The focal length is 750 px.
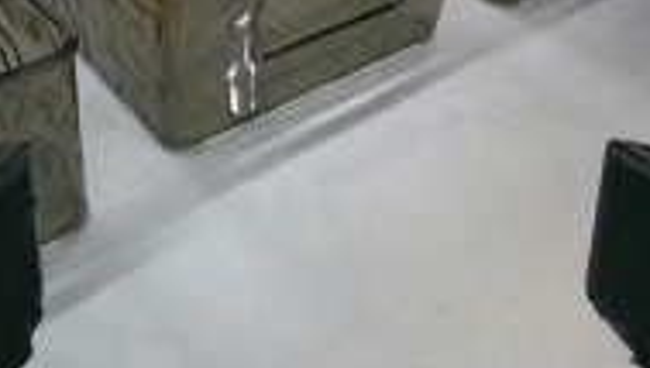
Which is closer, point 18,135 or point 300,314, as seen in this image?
point 18,135

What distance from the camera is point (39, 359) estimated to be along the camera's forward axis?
218 mm

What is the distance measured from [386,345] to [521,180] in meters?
0.10

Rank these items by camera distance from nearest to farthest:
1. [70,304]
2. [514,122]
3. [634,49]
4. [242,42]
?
[70,304]
[242,42]
[514,122]
[634,49]

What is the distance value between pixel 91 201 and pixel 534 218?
162mm

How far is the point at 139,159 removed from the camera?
0.912 feet

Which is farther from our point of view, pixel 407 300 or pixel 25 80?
pixel 407 300

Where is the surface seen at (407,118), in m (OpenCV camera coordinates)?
(0.034, -0.028, 0.315)

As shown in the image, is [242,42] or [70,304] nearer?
[70,304]

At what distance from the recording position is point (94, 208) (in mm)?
259

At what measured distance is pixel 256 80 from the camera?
28.3 cm

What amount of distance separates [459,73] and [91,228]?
17.8cm

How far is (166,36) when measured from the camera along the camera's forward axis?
243mm

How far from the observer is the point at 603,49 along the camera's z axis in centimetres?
36.8

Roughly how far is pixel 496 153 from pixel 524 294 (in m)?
0.07

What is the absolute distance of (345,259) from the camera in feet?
0.85

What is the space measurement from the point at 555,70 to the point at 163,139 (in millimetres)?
185

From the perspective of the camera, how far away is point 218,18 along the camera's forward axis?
0.806ft

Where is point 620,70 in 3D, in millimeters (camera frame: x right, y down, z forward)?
(137, -54, 358)

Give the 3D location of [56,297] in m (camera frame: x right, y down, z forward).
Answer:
(-0.085, 0.036, 0.233)

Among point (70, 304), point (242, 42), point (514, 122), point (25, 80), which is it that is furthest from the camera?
point (514, 122)

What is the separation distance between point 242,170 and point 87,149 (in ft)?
0.20

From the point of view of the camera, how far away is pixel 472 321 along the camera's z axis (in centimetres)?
25.0
